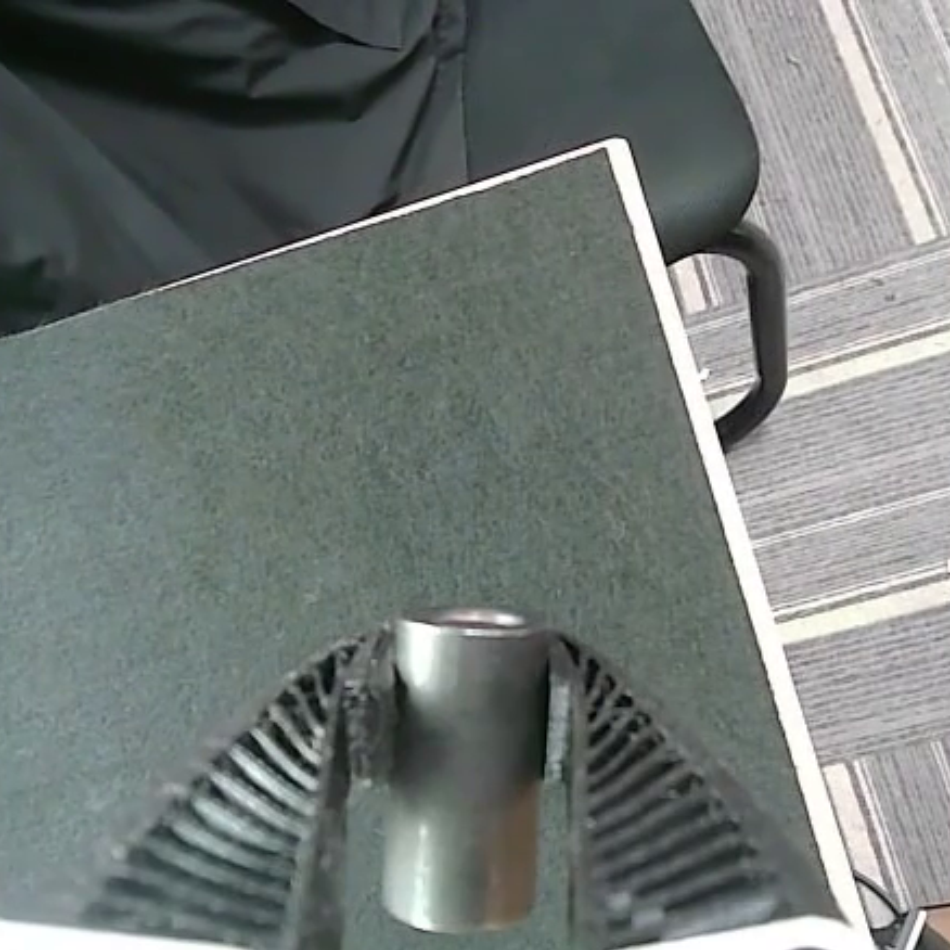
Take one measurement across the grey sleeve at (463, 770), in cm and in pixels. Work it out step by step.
Actual size ≈ 2.0 cm
Edges: (388, 764), (543, 778)
Size in pixels = √((543 - 388)² + (778 - 764)²) = 156 px
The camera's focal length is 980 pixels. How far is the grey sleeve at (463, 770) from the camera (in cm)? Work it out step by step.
Depth = focal length · actual size / size in pixels = 980 · 2.0 / 156 = 12.6 cm
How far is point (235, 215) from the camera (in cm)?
61.2
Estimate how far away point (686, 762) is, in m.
0.104
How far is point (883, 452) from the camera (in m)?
0.879
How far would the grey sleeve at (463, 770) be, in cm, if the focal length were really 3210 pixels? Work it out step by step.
Depth = focal length · actual size / size in pixels = 3210 · 2.0 / 156 = 41.2 cm
